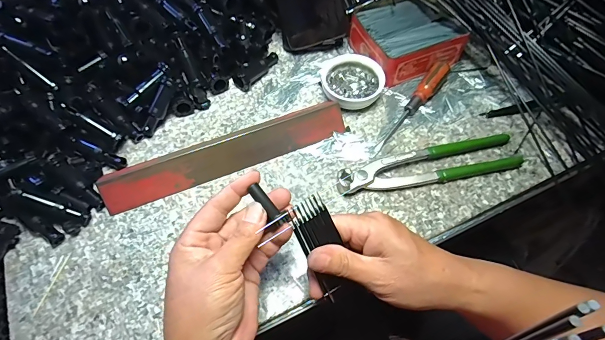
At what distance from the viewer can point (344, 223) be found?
282 millimetres

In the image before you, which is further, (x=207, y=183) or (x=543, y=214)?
(x=543, y=214)

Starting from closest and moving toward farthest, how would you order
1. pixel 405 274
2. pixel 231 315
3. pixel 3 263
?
pixel 231 315 → pixel 405 274 → pixel 3 263

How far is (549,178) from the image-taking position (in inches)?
15.59

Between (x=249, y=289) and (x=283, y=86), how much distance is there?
0.880 ft

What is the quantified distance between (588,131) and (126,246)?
51.4 cm

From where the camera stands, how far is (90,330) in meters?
0.311

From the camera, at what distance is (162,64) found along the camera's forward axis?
41.6 cm

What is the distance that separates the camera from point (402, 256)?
0.866 ft

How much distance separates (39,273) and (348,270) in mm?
285

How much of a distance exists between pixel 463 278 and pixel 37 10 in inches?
19.77

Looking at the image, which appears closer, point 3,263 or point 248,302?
point 248,302

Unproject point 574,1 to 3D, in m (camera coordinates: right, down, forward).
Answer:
(0.307, -0.190, 0.413)

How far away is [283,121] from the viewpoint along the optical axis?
398mm

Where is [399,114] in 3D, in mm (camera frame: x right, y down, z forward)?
(114, -66, 429)

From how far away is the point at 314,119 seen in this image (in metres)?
0.407

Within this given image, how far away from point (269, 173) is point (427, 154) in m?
0.170

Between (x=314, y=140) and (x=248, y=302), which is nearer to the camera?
(x=248, y=302)

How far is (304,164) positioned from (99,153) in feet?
0.707

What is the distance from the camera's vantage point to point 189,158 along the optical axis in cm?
37.5

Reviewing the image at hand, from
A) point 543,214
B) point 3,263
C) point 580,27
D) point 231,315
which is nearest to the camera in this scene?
point 231,315

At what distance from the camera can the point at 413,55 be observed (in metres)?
0.430

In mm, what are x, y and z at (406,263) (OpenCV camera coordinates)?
(75, 67, 263)
